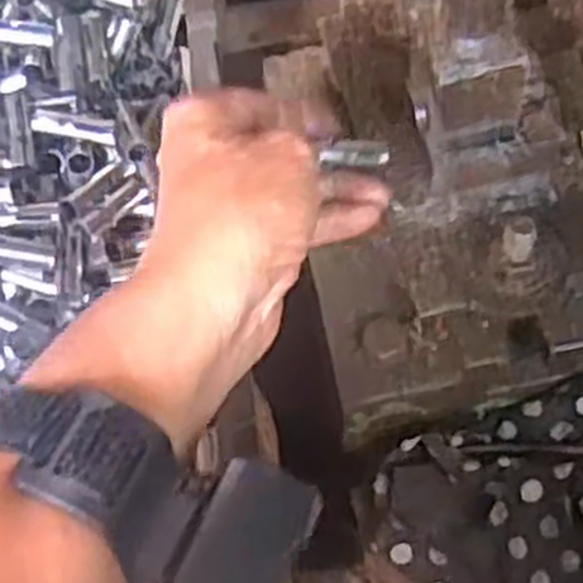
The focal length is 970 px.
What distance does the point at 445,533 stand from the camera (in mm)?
397

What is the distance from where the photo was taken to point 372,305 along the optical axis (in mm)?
429

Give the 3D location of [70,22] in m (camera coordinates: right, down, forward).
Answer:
(-0.105, -0.128, 0.464)

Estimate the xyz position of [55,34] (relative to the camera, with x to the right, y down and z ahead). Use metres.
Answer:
(-0.112, -0.121, 0.461)

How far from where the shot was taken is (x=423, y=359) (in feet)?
1.350

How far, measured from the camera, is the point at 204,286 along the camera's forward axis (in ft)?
0.969

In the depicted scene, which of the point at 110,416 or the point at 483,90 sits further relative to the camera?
the point at 483,90

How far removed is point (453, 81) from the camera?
14.73 inches

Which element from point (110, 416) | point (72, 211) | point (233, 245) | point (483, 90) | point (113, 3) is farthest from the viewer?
point (113, 3)

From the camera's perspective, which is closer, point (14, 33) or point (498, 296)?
point (498, 296)

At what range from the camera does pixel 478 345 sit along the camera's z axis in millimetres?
400

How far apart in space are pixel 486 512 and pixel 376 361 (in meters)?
0.077

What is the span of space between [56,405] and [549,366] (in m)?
0.226

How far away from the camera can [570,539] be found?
0.389 m

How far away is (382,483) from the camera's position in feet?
1.358

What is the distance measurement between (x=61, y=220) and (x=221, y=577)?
0.211 metres

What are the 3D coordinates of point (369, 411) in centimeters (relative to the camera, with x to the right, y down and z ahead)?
(3.3, 5.1, 41.2)

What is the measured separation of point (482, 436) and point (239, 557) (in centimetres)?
18.3

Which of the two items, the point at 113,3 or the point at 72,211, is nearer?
the point at 72,211

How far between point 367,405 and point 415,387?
22mm

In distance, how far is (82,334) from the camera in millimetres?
285

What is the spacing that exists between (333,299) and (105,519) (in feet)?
0.649

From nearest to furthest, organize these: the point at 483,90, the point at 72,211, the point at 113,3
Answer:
the point at 483,90 → the point at 72,211 → the point at 113,3
